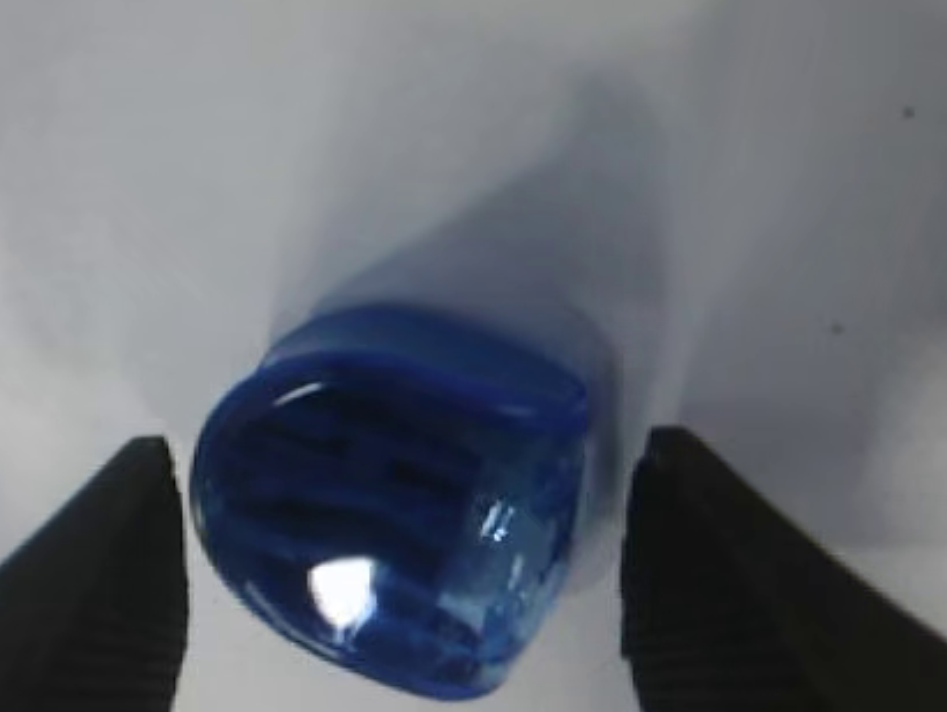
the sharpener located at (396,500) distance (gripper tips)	0.6 cm
